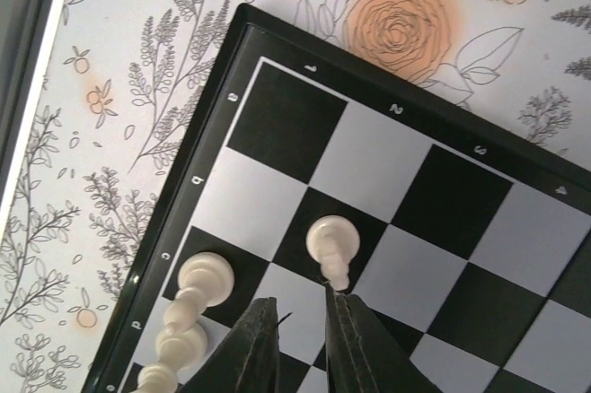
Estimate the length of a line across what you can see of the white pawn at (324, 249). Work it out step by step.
Actual span ~ 1.7 cm
Opposite edges: (306, 244), (353, 257)
Apparent span = sqrt((353 - 306)**2 + (257 - 244)**2) = 49 px
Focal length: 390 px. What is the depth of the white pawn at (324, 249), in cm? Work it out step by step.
Depth = focal length * actual span / apparent span = 390 * 1.7 / 49 = 13.5 cm
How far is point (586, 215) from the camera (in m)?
0.132
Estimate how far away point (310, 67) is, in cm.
12.8
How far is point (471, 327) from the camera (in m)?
0.141
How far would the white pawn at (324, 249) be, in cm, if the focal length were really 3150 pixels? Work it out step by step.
Depth = focal length * actual span / apparent span = 3150 * 1.7 / 49 = 109.3 cm
